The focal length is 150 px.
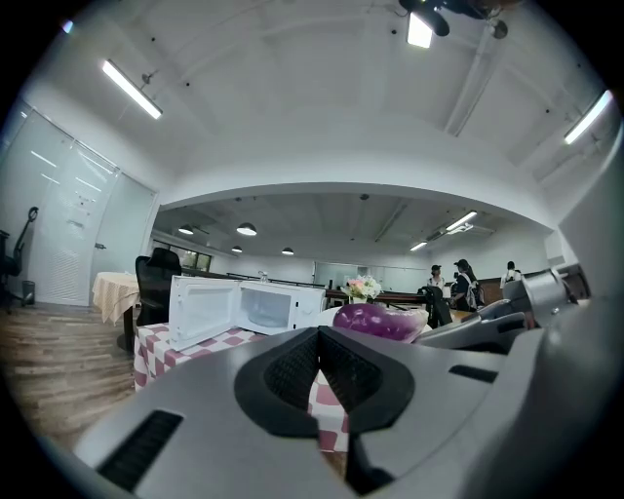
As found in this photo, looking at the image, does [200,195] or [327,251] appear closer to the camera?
[200,195]

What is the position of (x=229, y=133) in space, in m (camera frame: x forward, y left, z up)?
(2.091, 1.560, 2.210)

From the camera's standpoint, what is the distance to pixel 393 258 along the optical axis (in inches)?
203.29

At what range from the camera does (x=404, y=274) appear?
16.572 feet

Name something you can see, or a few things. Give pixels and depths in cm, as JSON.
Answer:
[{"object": "microwave", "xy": [243, 309], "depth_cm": 74.6}]

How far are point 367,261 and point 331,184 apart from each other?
4.273 m

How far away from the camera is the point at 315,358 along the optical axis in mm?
96

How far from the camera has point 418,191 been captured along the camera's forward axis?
138.7 centimetres

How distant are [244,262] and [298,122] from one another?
5.287 metres

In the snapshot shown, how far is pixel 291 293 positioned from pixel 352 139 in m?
1.957

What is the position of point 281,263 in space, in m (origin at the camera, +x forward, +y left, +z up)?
(5.547, 1.225, -0.479)

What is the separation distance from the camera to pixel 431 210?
3131 mm

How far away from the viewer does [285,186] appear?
172.6 centimetres

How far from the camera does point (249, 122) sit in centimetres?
201.4

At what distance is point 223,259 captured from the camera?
221.73 inches

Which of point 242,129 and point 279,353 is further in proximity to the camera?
point 242,129

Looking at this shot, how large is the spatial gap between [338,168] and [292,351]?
183.8 cm

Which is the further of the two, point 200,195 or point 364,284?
point 200,195
